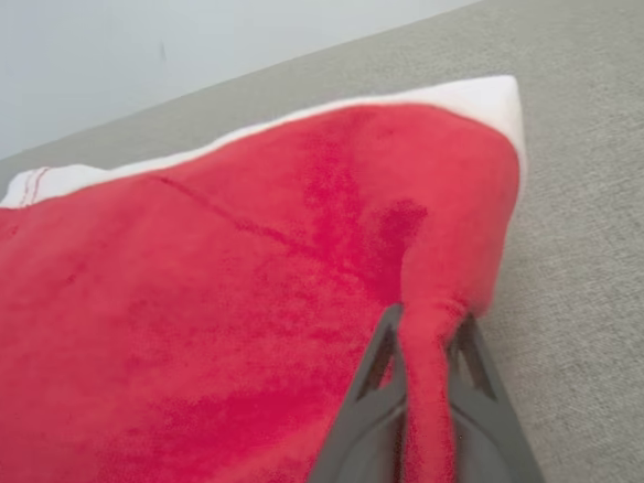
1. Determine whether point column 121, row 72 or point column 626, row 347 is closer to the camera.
point column 626, row 347
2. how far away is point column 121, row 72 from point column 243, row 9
13.5 centimetres
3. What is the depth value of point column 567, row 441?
12.0 centimetres
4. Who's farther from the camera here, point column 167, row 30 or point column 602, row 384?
point column 167, row 30
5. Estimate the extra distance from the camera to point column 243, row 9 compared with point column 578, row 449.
44.6 centimetres
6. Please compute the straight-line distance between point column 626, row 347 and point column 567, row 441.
3.3 centimetres
